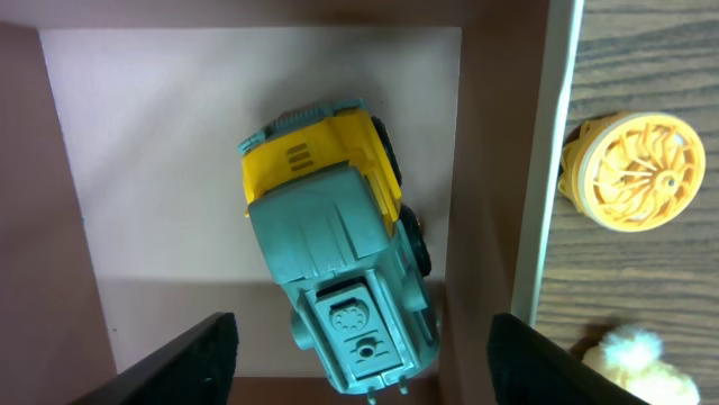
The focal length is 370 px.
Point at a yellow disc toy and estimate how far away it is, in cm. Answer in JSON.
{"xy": [635, 159], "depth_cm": 15.3}
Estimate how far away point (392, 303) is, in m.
0.119
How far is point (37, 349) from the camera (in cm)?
16.1
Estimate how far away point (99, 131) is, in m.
0.175
